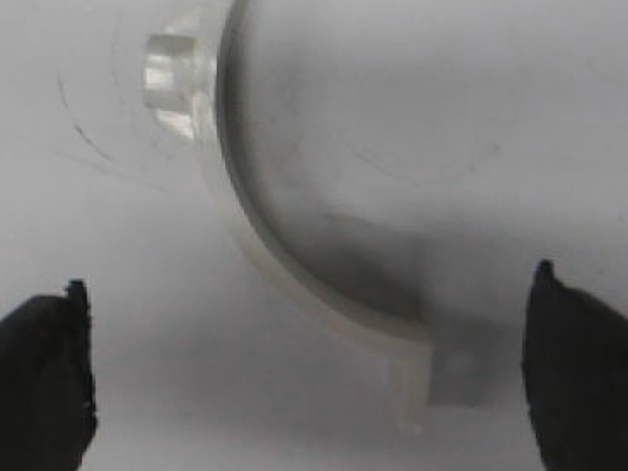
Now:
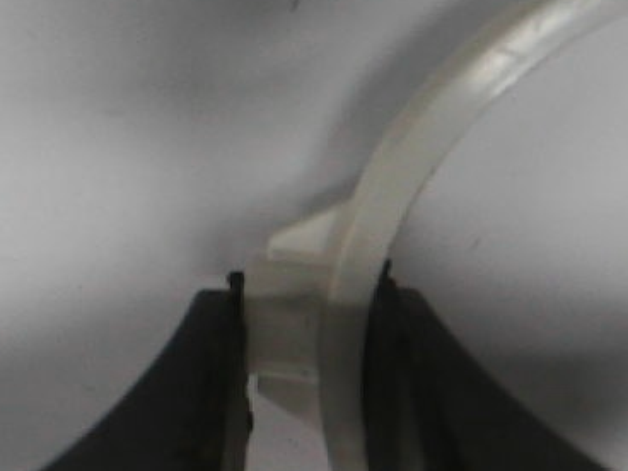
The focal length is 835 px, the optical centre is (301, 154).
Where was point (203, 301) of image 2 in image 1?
on the gripper
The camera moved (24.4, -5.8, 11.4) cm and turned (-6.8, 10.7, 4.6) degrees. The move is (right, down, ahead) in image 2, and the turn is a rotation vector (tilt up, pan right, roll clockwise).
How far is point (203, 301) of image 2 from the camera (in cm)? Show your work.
Same point in image 1: it moves with the camera, so can't triangulate
Estimated depth ≈ 11.8 cm
